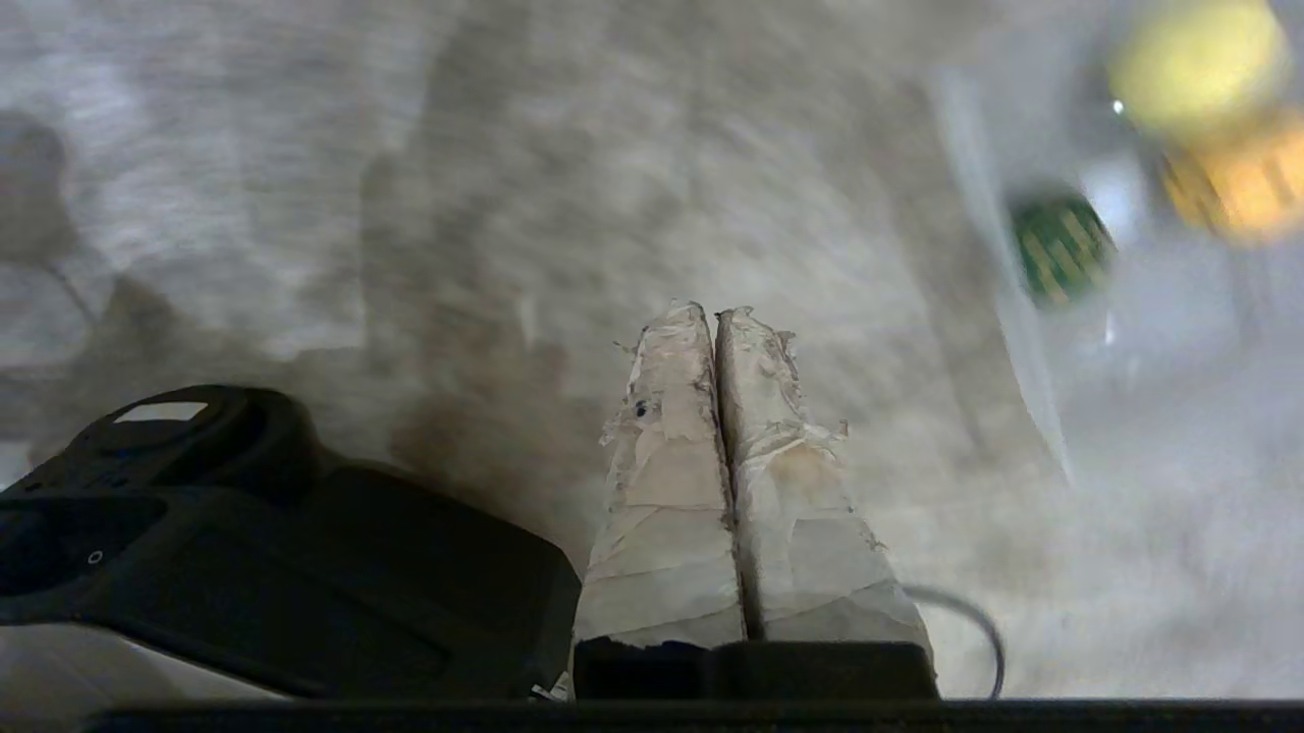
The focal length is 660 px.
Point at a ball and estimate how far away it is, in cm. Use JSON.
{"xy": [1196, 64], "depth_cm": 35.9}
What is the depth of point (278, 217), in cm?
41.6
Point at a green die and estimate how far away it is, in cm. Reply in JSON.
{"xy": [1060, 246], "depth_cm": 40.9}
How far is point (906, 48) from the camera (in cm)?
36.1
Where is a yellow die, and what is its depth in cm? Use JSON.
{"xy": [1238, 183], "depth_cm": 38.6}
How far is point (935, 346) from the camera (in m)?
0.441
